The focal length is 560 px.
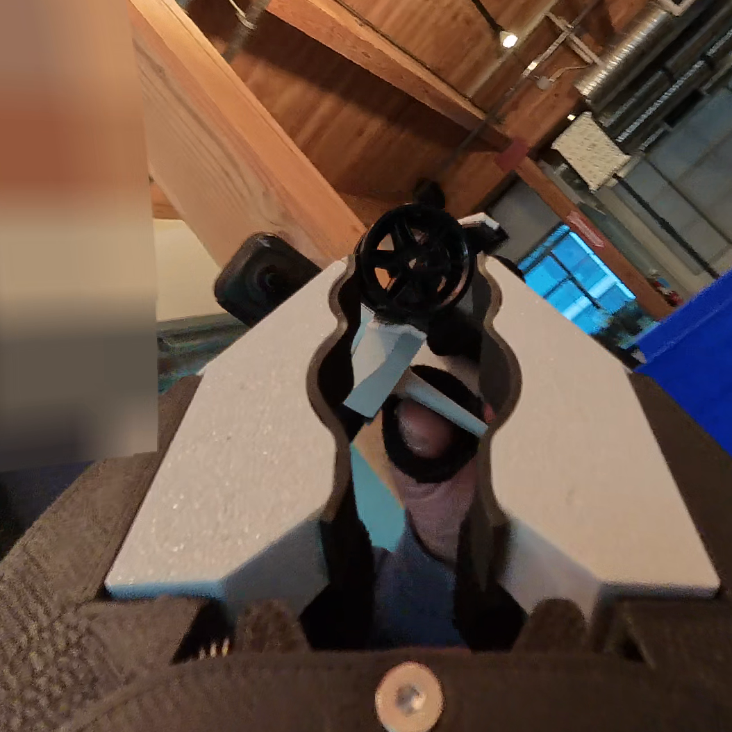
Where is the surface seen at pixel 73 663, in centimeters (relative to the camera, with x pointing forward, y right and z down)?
(6.2, -2.8, 2.9)

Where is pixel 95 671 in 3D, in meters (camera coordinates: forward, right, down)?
(0.061, -0.026, 0.029)

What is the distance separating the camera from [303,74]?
322.5 centimetres

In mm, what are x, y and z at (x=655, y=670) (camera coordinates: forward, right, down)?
(53, 28, 28)

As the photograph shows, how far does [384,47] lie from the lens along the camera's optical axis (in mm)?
3027

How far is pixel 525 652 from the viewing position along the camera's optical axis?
58 mm

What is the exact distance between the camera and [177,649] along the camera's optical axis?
0.06 meters

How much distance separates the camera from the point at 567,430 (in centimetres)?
8.1

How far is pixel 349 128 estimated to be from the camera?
3.96m

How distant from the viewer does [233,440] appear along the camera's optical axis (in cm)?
8.4

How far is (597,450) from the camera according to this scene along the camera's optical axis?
78 millimetres

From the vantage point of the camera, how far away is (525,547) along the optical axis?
0.230 ft
